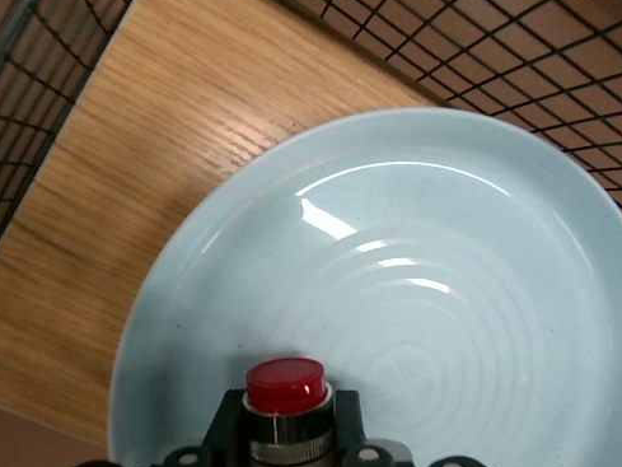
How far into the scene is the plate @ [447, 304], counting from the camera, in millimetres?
About 172 mm.

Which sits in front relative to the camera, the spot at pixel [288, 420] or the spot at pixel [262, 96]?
The spot at pixel [288, 420] is closer.

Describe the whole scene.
A glossy pale blue plate with faint circular ridges sits on a light wooden surface. Black wire mesh runs along the upper corners, and a red-topped object with a metallic ring is at the bottom, between dark gripper parts.

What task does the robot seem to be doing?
It seems to be holding a small red-topped object over a plate, perhaps to place it there or pick it up.

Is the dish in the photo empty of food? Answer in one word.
Yes

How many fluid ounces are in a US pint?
There are 16 US fluid ounces in a US pint.

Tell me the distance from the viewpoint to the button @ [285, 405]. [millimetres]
Depth: 139 mm.

